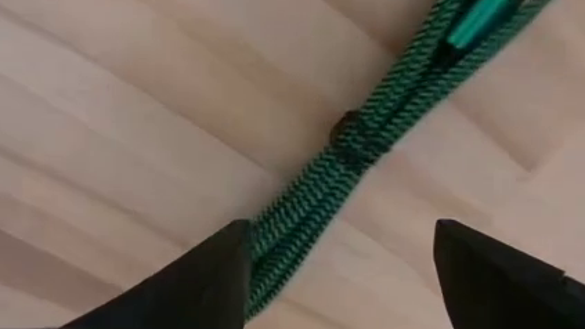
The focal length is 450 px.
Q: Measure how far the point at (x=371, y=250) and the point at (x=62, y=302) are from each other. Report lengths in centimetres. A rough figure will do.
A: The distance is about 11 centimetres.
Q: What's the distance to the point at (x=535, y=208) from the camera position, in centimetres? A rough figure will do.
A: About 16 centimetres.
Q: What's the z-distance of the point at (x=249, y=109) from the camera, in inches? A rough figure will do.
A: I'd say 5 inches.
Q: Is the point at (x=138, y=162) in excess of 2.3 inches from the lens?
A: Yes
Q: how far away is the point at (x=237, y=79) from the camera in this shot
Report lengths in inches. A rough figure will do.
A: Around 5 inches.
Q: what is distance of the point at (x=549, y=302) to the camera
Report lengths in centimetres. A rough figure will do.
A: It's roughly 7 centimetres from the lens.
